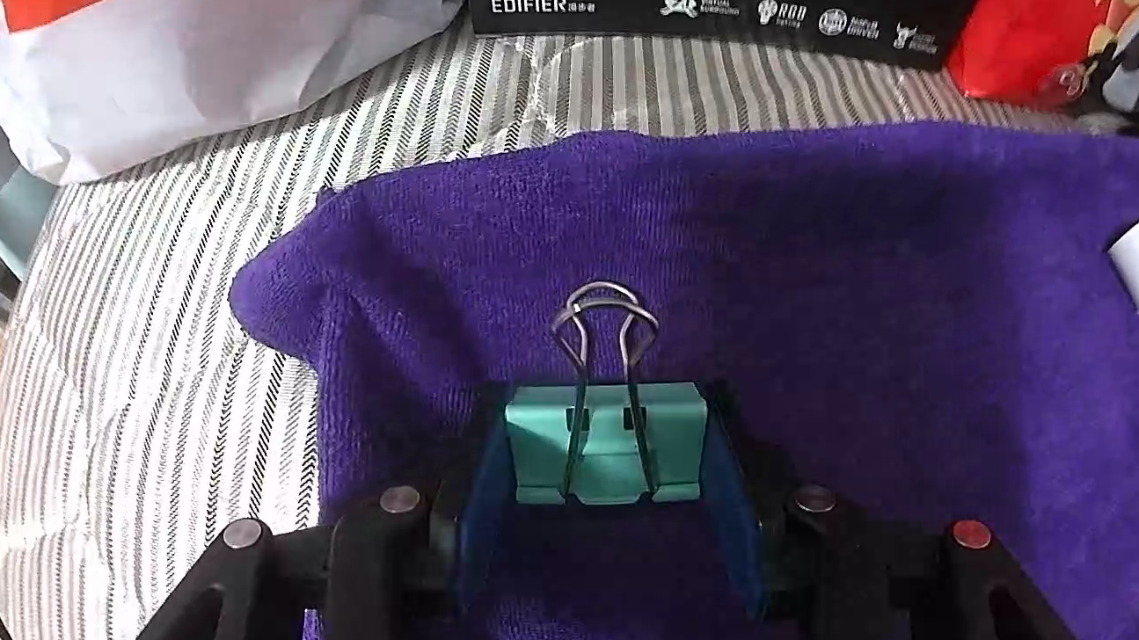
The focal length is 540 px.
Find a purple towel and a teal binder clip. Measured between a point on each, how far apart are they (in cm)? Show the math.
Purple towel: pixel (909, 305), depth: about 14.1 cm
Teal binder clip: pixel (611, 444), depth: about 10.7 cm
Gap in the image plane: about 9.2 cm
Depth gap = 14.1 - 10.7 = 3.4 cm
Distance = sqrt(gap in the image plane^2 + depth gap^2) = sqrt(9.2^2 + 3.4^2) = 9.8 cm
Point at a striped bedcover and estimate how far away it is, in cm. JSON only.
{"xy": [186, 444], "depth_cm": 11.9}
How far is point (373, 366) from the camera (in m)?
0.10
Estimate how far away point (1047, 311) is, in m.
0.14
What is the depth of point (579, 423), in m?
0.10
